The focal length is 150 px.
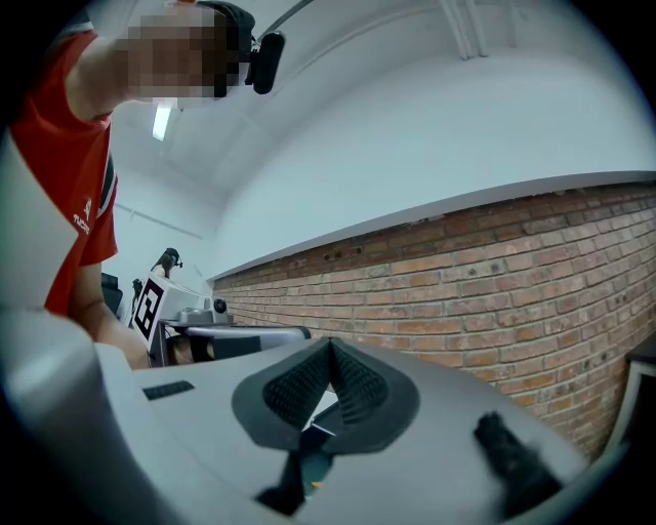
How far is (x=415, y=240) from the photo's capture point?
1.929ft

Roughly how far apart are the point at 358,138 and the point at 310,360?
3.512 feet

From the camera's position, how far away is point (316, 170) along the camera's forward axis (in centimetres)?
92.7

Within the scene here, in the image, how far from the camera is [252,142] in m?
1.718

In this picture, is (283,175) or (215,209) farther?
(215,209)

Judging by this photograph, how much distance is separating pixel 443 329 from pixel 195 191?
12.329 ft

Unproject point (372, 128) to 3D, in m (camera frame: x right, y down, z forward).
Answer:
(0.255, -0.789, 0.727)

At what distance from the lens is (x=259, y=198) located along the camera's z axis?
1.415m

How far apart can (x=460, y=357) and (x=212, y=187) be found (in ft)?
12.811

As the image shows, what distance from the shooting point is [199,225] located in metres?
2.246

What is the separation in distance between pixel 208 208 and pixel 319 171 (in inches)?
106.22

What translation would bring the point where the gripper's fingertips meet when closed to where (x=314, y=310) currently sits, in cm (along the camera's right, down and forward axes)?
(-7.5, 20.4, 71.0)

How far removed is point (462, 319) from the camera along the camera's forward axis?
1.356ft

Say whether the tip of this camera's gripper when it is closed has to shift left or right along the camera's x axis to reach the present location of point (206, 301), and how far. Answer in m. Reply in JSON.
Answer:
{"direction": "left", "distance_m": 0.138}

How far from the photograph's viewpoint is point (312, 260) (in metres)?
0.926

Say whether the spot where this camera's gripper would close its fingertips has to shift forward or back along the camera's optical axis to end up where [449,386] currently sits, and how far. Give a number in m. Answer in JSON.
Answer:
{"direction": "back", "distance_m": 0.064}

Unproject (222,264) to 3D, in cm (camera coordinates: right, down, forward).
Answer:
(-126.9, 1.5, 164.2)

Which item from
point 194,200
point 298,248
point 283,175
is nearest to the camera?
point 298,248

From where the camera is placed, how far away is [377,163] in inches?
25.12

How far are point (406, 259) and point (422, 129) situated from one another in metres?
0.631

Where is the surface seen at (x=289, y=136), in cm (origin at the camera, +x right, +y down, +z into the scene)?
(-47.9, -152.1, 154.0)

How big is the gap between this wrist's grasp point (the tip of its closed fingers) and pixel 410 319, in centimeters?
54.4

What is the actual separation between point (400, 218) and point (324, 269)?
0.466 m

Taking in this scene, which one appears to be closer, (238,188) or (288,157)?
(288,157)

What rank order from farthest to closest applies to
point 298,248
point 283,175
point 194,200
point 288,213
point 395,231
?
1. point 194,200
2. point 283,175
3. point 288,213
4. point 298,248
5. point 395,231

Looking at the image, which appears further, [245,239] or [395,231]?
[245,239]

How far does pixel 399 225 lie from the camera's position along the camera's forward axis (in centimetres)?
64.9
